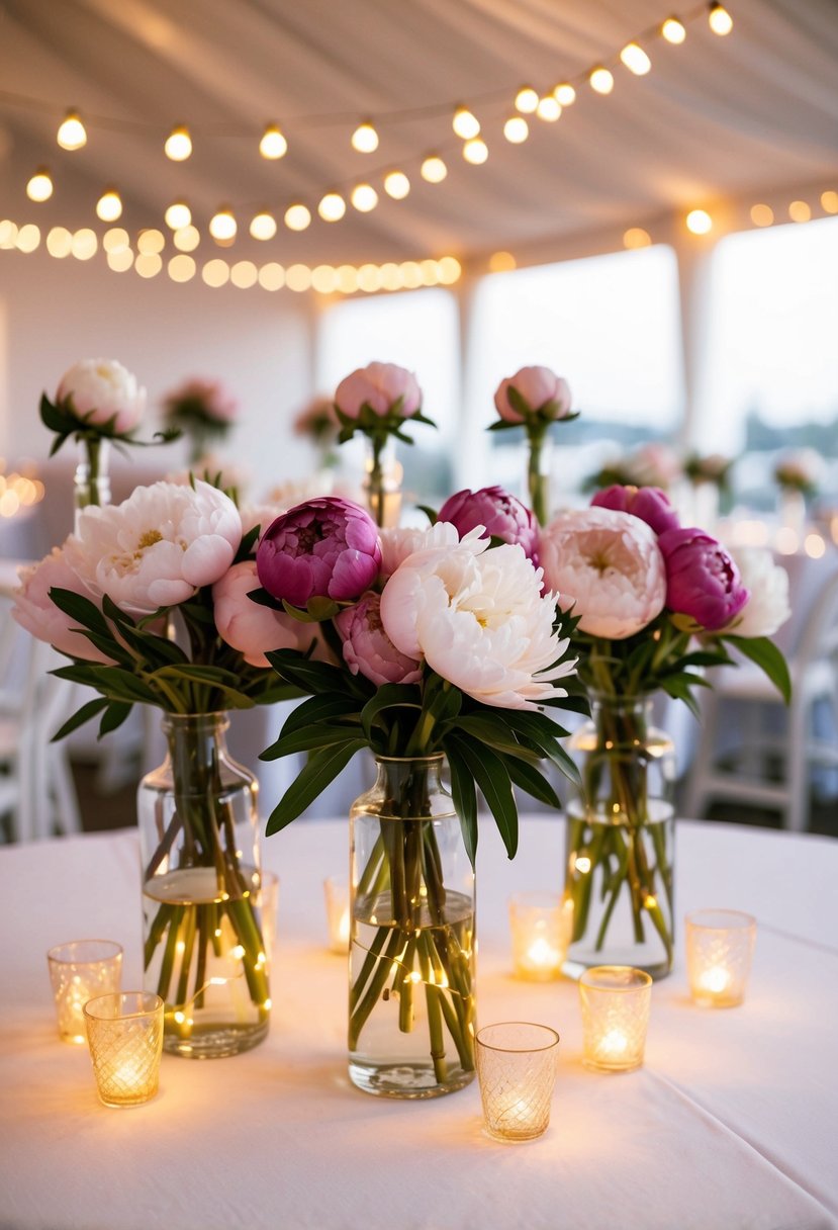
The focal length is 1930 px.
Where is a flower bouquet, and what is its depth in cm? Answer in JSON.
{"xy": [415, 715], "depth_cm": 118.5}
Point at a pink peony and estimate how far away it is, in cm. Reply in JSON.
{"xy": [604, 569], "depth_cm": 130.7}
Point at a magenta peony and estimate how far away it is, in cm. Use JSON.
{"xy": [319, 552], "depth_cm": 113.6}
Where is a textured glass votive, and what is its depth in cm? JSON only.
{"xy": [517, 1077], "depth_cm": 114.9}
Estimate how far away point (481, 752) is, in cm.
117.1
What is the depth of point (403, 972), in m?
1.199
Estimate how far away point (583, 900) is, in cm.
142.5
